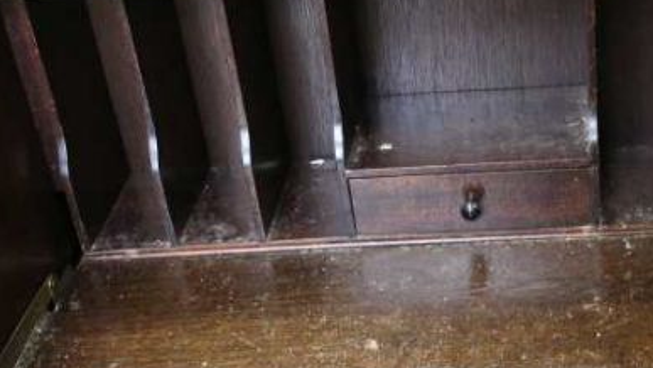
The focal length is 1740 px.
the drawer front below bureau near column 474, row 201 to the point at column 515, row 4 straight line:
19 cm.
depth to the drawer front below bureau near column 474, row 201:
145 cm.
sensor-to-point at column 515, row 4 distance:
150 cm.
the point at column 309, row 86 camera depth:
153 cm.
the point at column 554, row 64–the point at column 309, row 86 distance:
22 cm.
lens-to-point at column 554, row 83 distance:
155 cm.
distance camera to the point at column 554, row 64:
154 cm.
